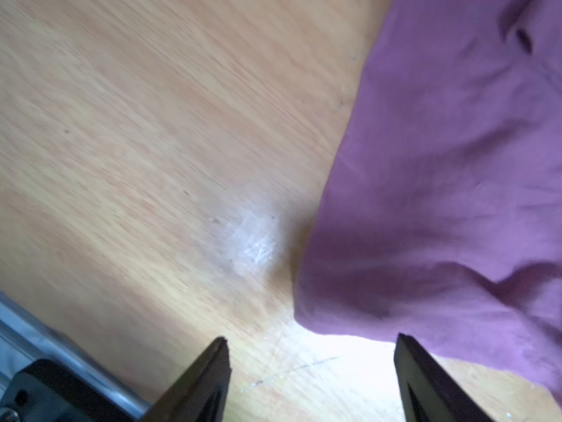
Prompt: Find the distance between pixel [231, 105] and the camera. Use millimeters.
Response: 113 mm

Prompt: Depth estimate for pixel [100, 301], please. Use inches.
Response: 5.7 in

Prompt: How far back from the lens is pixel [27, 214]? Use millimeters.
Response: 142 mm

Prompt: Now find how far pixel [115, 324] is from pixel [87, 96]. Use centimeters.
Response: 11.4 cm

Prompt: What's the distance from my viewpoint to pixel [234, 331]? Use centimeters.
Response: 13.3 cm

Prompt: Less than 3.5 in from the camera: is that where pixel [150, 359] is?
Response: no

